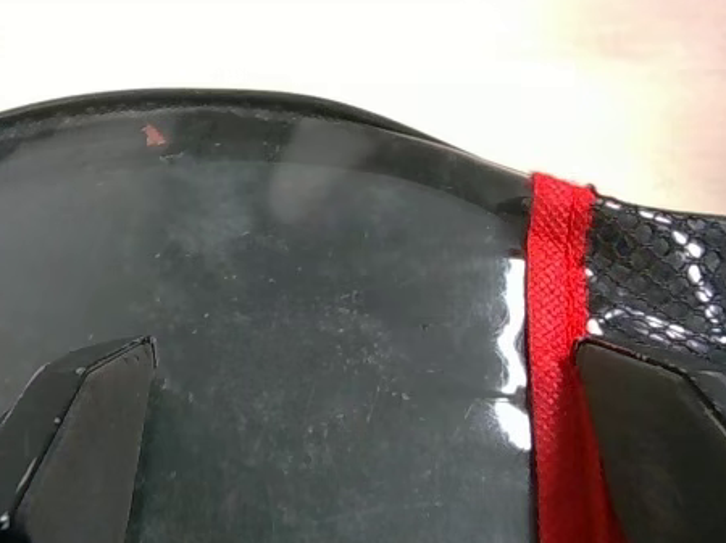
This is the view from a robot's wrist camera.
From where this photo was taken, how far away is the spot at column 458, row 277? 12 centimetres
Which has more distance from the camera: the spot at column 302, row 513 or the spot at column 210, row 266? The spot at column 210, row 266
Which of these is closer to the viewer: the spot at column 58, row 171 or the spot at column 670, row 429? The spot at column 670, row 429
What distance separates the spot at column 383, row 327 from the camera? 11 centimetres
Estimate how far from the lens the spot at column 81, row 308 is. 11 centimetres
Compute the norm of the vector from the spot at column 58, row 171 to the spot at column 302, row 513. 9 centimetres
